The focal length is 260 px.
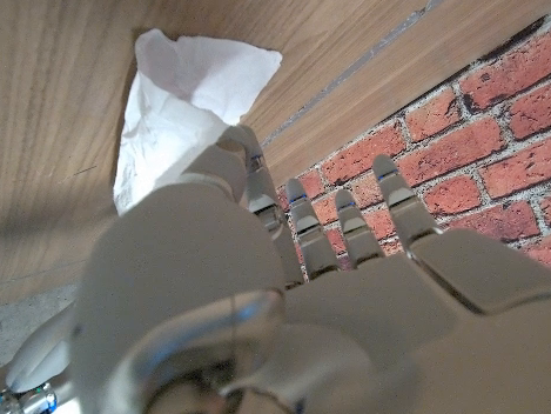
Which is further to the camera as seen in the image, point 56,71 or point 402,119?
point 402,119

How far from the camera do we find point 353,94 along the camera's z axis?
1.107 ft

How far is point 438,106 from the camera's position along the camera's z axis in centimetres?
45.1

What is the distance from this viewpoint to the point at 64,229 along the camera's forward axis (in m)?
0.363

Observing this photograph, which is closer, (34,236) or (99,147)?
(99,147)

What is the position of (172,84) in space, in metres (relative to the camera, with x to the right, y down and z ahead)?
(-0.063, -0.069, 0.169)

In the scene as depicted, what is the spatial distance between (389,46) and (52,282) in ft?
2.508

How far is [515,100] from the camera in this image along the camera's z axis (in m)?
0.388

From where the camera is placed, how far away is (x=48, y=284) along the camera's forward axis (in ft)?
1.982

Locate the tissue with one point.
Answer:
(180, 102)

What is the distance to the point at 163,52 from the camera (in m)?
0.158

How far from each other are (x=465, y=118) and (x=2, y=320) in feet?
3.294

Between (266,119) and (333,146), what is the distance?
27.3 cm

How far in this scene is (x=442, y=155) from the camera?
0.459 meters

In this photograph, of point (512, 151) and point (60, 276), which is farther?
point (60, 276)

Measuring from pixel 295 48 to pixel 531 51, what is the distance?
0.416 metres

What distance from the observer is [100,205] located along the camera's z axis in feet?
1.101

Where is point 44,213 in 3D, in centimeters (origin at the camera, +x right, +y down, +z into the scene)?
(-24.1, 0.7, 29.7)
